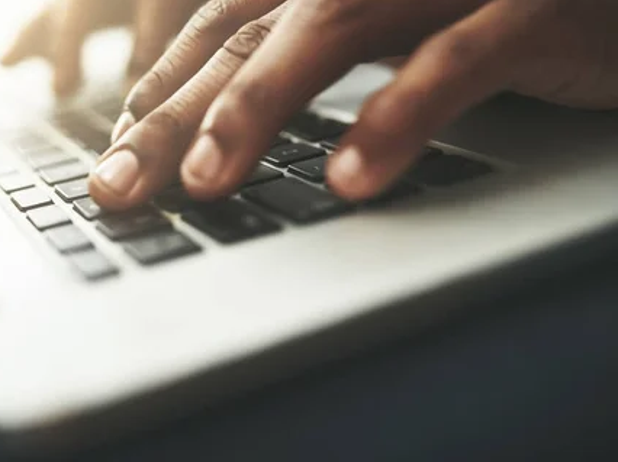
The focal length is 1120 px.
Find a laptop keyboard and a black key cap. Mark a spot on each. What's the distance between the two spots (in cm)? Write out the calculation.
Laptop keyboard: at (173, 210), depth ≈ 28.7 cm
Black key cap: at (296, 200), depth ≈ 28.0 cm
Difference across the image ≈ 3.1 cm
Depth difference = 28.7 - 28.0 = 0.7 cm
Distance = √(difference across the image² + depth difference²) = √(3.1² + 0.7²) = 3.2 cm
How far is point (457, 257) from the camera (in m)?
0.240
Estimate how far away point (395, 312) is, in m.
0.229
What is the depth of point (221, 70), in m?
0.327
